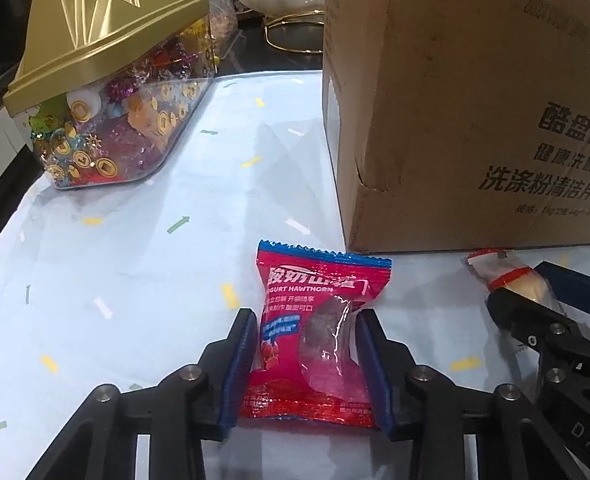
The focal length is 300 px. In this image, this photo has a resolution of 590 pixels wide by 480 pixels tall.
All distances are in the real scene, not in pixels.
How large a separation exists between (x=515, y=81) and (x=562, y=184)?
0.072m

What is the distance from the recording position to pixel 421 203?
117 millimetres

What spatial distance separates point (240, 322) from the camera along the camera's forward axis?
10.5 cm

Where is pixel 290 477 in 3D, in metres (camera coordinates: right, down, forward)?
(-0.003, 0.090, 0.088)

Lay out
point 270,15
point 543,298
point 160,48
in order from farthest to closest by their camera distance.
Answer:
point 270,15 > point 160,48 > point 543,298

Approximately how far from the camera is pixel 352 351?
0.103 meters

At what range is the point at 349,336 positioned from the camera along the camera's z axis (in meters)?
0.102

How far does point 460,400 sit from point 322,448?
0.059 metres

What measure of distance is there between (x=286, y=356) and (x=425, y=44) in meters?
0.105

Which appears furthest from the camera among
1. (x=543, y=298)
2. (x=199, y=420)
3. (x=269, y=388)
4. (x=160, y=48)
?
(x=160, y=48)

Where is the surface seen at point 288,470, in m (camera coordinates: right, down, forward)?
(-0.004, 0.088, 0.090)

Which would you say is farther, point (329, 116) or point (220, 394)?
point (329, 116)

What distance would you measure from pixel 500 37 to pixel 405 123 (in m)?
0.044

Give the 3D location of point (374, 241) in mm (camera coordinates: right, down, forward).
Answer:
(37, 1, 138)

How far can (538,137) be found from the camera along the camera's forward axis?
0.084 meters

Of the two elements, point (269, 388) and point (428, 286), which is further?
point (428, 286)

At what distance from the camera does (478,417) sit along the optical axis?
0.192 feet

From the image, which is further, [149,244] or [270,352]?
[149,244]

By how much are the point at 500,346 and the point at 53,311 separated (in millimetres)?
241

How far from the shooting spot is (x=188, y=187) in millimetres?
185

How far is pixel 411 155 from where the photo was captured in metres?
0.098

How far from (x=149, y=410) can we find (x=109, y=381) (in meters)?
0.066

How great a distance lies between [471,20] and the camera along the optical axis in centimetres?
5.6
